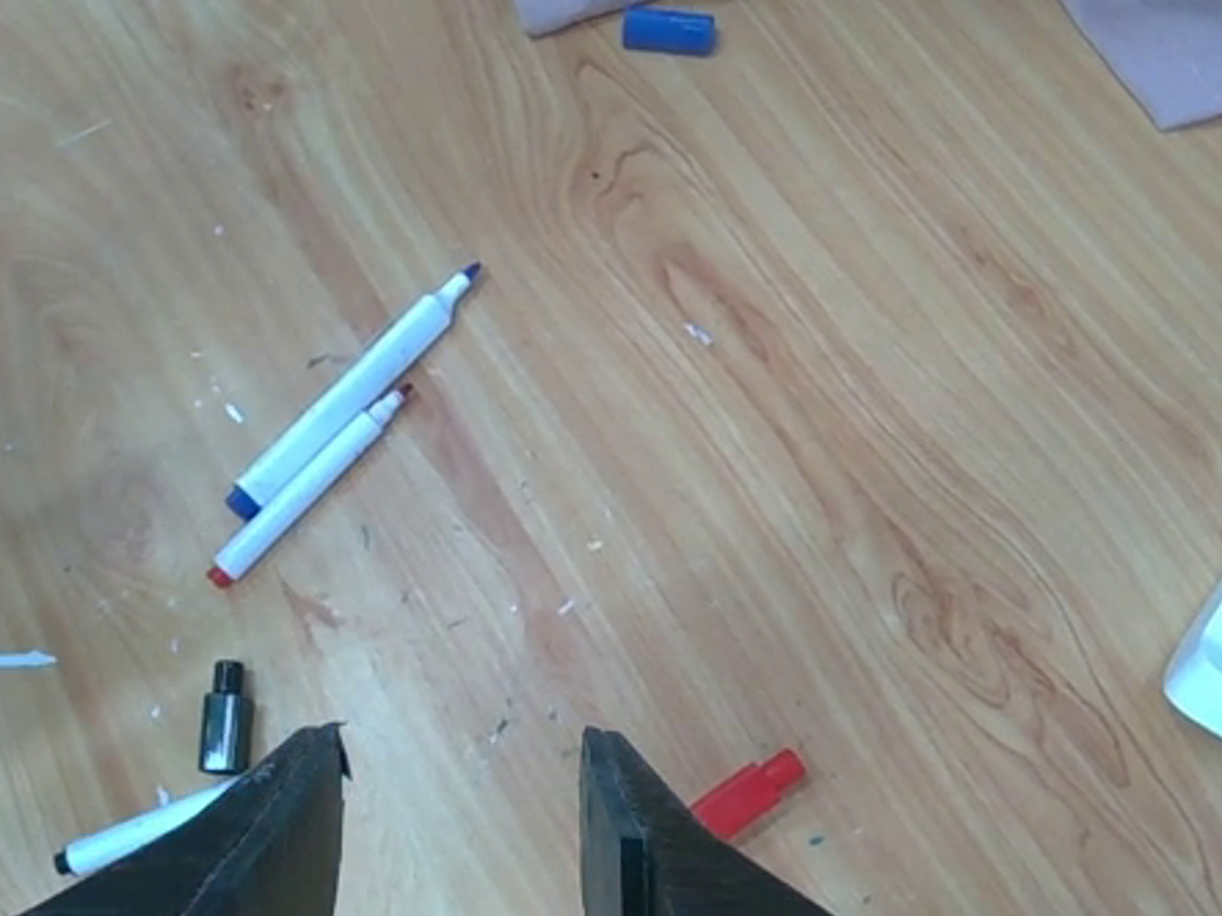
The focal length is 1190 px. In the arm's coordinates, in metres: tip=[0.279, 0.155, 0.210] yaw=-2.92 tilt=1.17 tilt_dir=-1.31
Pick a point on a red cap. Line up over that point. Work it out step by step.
Red cap: pixel (762, 779)
Spot straight below the gripper: (550, 880)
Offset right in the picture ~ 0.059 m
Offset up in the picture ~ 0.025 m
Picture right, in the arm's axes = (cos(yaw), sin(yaw)) = (cos(-2.92), sin(-2.92)) = (-0.976, -0.220)
Picture up, in the arm's axes = (-sin(yaw), cos(yaw)) = (0.220, -0.976)
Move = offset right * picture right + offset up * picture up = 0.059 * (-0.976, -0.220) + 0.025 * (0.220, -0.976) = (-0.052, -0.037) m
Goal = tip + move = (0.279, 0.155) + (-0.052, -0.037) = (0.227, 0.118) m
Length of the move = sqrt((-0.052)**2 + (-0.037)**2) = 0.064 m
Already lined up (within 0.02 m)? 0.064 >= 0.02, so no
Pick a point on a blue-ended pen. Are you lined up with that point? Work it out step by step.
Blue-ended pen: pixel (415, 335)
Spot straight below the gripper: (550, 880)
Offset right in the picture ~ -0.041 m
Offset up in the picture ~ 0.169 m
Picture right, in the arm's axes = (cos(yaw), sin(yaw)) = (cos(-2.92), sin(-2.92)) = (-0.976, -0.220)
Picture up, in the arm's axes = (-sin(yaw), cos(yaw)) = (0.220, -0.976)
Move = offset right * picture right + offset up * picture up = -0.041 * (-0.976, -0.220) + 0.169 * (0.220, -0.976) = (0.077, -0.156) m
Goal = tip + move = (0.279, 0.155) + (0.077, -0.156) = (0.356, -0.001) m
Length of the move = sqrt(0.077**2 + (-0.156)**2) = 0.174 m
Lined up (within 0.02 m)? 0.174 >= 0.02, so no
